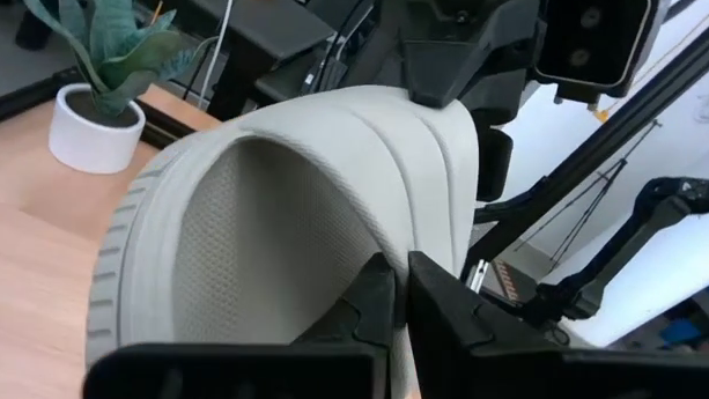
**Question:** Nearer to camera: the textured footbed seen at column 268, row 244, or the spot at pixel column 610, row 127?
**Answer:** The textured footbed seen at column 268, row 244.

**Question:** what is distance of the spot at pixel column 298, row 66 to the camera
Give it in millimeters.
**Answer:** 993mm.

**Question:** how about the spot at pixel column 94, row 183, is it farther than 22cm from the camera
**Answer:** Yes.

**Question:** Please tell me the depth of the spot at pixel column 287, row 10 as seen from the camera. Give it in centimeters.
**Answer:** 111.9cm.

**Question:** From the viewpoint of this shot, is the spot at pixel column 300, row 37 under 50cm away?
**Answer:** No.

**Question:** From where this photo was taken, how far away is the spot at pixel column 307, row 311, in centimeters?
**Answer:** 13.4cm.

